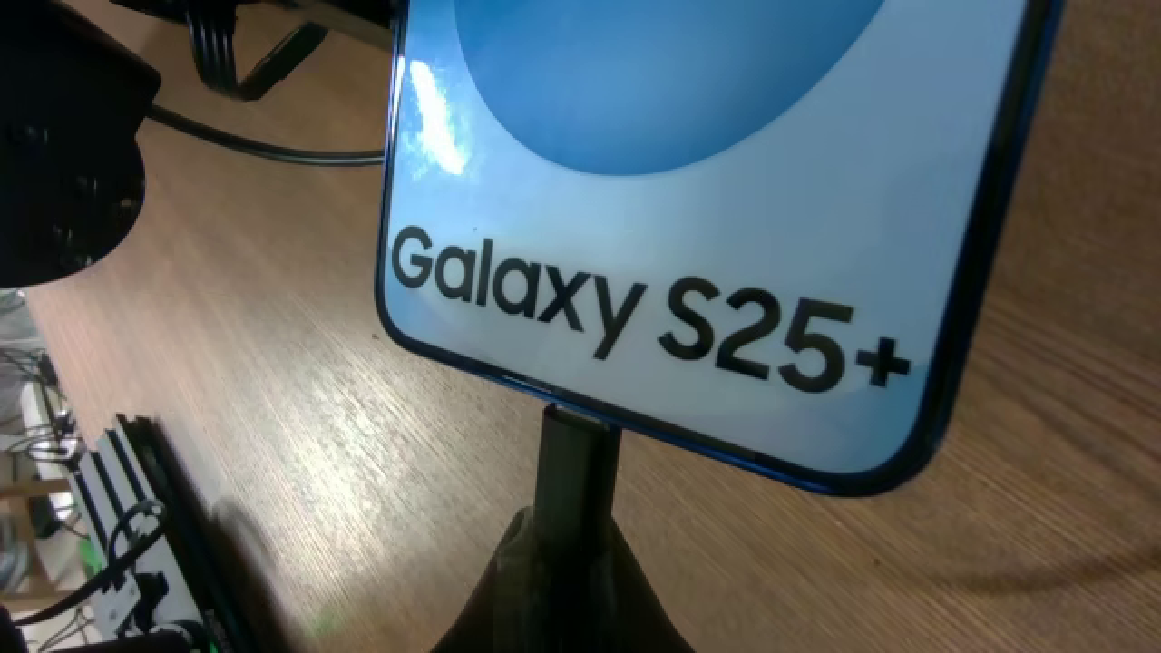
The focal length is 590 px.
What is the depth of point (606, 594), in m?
0.064
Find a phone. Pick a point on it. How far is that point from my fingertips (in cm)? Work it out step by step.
Where the fingertips would meet: pixel (574, 541), depth ≈ 9.5 cm
Phone: pixel (699, 180), depth ≈ 6.2 cm
Forward = object depth − fingertip depth = 6.2 − 9.5 = -3.3 cm
Right of the fingertips ≈ 1.3 cm
Down from the fingertips ≈ -5.0 cm
Distance = √(forward² + right² + down²) = √((-3.3)² + 1.3² + (-5.0)²) = 6.1 cm
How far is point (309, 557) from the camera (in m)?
0.331
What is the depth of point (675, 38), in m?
0.062
